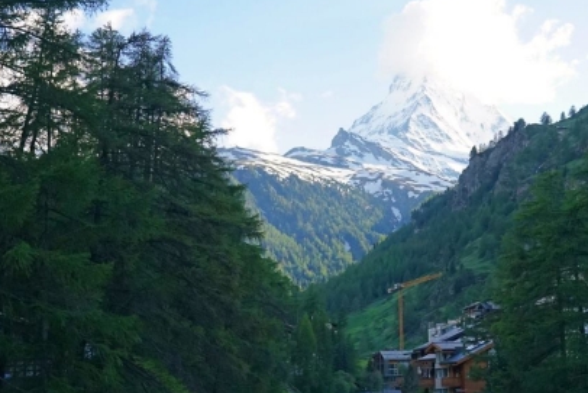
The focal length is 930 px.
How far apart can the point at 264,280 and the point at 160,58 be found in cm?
3284

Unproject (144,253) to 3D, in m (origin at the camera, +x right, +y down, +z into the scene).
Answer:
(-5.76, 2.26, 37.14)

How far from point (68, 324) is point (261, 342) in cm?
2527

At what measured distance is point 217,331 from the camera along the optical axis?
1583 inches

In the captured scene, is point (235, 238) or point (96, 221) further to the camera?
point (235, 238)

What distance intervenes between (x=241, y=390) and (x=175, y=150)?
20269 millimetres

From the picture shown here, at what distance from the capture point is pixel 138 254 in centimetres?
3520

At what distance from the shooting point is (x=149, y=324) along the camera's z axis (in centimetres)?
3640

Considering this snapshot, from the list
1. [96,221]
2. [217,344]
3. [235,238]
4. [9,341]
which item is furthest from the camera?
[235,238]

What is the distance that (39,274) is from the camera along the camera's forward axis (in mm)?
28192

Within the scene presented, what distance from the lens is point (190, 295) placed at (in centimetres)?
3952

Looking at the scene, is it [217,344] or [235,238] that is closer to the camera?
[217,344]

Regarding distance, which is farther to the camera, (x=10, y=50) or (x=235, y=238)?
(x=235, y=238)

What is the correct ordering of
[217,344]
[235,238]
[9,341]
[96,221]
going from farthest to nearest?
[235,238]
[217,344]
[96,221]
[9,341]

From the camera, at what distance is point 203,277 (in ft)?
129

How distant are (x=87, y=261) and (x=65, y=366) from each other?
3.94m

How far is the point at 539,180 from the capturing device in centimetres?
5963

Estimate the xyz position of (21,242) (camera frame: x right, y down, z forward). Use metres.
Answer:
(-7.32, 1.31, 26.30)

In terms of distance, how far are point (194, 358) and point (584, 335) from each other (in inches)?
987

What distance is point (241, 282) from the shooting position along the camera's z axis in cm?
4545

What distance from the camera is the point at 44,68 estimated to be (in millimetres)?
28076

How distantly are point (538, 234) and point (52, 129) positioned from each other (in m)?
34.5

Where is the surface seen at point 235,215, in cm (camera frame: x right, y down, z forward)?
(-286, 100, 4730)
